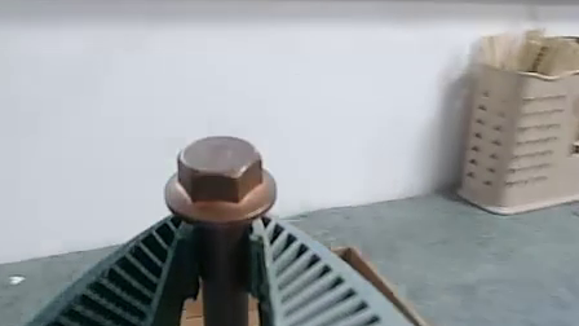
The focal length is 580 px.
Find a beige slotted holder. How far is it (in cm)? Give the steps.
Location: (530, 126)
Edges: (520, 211), (546, 37)
Span in the image = √((546 − 520)² + (211 − 37)²) = 176 px
Real span ≈ 23.1 cm
Distance = focal length × real span / span in the image = 580 × 23.1 / 176 = 76.1 cm
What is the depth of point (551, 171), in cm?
75.8
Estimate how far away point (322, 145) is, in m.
0.66
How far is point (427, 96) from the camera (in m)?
0.71
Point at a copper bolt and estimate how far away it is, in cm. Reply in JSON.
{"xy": [224, 278], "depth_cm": 13.3}
